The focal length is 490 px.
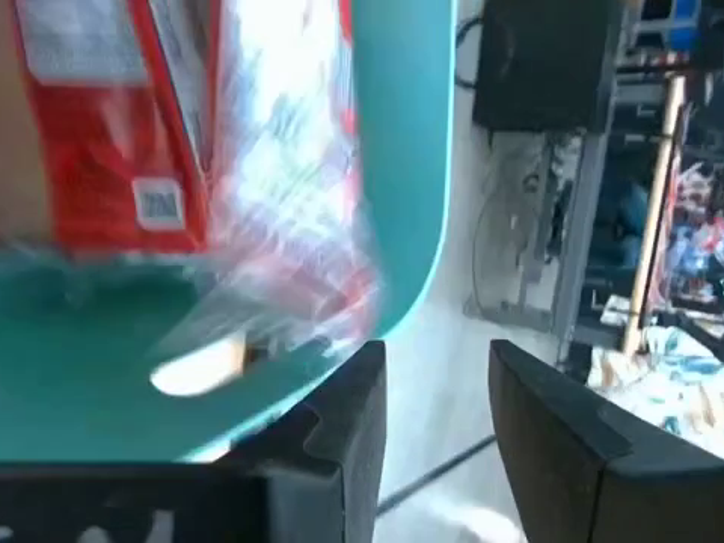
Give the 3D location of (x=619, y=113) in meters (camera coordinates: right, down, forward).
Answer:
(1.172, -0.718, 2.138)

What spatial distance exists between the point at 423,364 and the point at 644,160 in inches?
53.82

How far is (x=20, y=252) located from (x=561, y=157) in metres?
2.587

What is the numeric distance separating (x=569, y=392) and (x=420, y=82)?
0.153 metres

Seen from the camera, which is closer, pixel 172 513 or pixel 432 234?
pixel 172 513

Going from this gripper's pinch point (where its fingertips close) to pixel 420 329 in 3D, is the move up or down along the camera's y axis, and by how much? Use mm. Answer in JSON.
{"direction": "down", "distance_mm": 230}

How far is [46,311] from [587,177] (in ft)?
7.883

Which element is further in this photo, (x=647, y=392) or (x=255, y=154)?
(x=647, y=392)

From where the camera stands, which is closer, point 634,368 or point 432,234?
point 432,234

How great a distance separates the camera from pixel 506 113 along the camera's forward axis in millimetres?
2024

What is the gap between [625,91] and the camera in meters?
2.107

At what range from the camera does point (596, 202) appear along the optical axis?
226.8cm

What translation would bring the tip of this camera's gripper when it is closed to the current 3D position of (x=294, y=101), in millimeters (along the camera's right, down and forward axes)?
(-40, -76, 57)

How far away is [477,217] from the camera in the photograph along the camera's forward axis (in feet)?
7.582

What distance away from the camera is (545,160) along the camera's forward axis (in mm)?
2463

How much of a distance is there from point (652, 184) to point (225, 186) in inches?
94.71

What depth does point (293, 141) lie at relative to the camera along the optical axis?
0.550ft

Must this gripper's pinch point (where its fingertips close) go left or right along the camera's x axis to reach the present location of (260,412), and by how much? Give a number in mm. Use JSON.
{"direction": "left", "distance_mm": 50}

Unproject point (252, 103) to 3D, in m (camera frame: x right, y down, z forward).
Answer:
(-0.034, -0.053, 0.155)

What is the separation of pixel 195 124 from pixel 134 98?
0.057ft

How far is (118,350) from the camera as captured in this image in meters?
0.173

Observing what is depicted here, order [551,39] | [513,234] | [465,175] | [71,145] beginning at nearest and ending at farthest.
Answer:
[71,145], [551,39], [465,175], [513,234]

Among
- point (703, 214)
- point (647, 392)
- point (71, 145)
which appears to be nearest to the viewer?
point (71, 145)

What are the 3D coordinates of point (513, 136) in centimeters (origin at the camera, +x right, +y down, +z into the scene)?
(78.4, -69.5, 246.7)

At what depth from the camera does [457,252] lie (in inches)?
87.15

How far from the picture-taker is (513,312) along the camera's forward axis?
2492 mm

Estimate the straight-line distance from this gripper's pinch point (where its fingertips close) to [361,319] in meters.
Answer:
0.088
